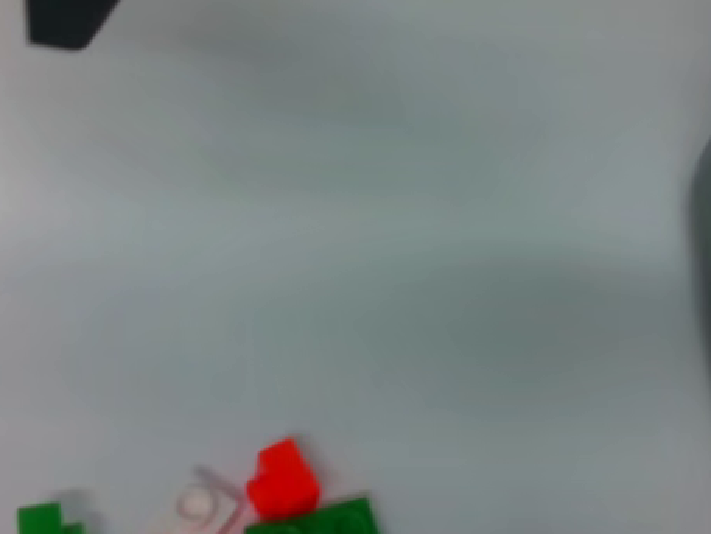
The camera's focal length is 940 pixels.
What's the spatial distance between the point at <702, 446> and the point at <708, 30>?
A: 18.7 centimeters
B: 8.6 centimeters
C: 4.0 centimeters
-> A
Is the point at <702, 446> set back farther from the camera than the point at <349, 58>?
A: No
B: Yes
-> A
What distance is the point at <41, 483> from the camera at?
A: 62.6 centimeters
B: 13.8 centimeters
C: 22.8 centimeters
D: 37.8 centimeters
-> C
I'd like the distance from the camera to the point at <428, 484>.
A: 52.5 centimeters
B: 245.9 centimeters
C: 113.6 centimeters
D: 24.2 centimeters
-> D
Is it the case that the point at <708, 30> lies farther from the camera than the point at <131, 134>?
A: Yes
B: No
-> A
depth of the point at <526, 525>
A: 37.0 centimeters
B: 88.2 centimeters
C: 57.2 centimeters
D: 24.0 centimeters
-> D
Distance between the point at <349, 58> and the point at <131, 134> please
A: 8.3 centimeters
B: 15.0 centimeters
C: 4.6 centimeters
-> A
